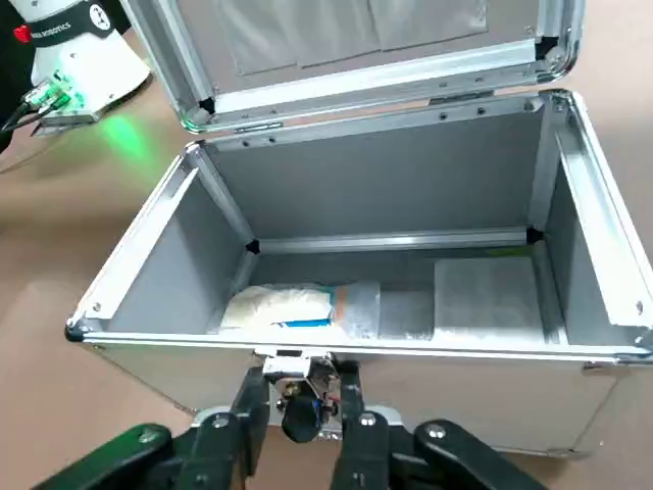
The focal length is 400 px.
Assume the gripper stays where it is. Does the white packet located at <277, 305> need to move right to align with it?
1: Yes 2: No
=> 1
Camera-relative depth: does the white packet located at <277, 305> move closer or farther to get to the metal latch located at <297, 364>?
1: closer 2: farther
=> 1
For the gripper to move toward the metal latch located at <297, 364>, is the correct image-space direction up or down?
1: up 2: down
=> 1
